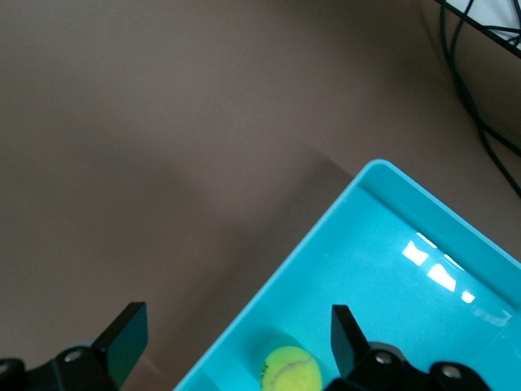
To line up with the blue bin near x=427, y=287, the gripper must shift right.
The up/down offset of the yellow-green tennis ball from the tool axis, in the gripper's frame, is 13 centimeters down.
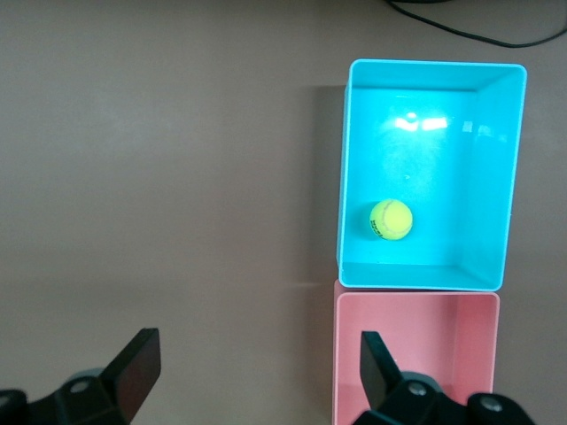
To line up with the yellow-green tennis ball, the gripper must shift right.
